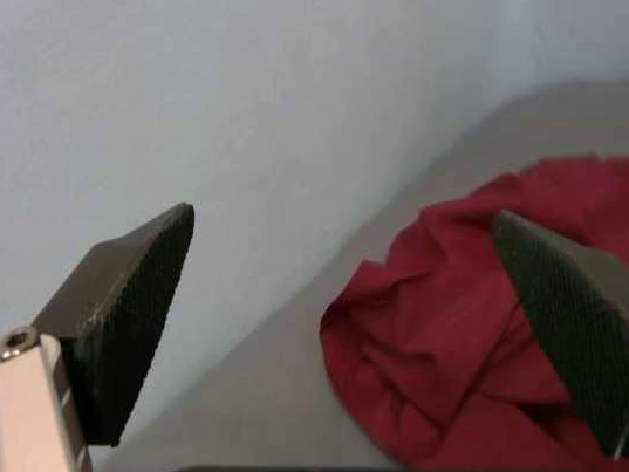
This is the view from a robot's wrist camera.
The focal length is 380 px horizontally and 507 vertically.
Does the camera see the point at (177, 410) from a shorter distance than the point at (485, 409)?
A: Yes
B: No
B
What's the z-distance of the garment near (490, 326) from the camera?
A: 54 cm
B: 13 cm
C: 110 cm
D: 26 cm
D
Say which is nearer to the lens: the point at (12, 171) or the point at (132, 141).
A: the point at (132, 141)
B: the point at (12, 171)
B
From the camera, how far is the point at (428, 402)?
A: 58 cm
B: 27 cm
B
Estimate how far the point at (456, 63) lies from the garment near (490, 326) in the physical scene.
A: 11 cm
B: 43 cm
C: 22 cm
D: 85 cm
B
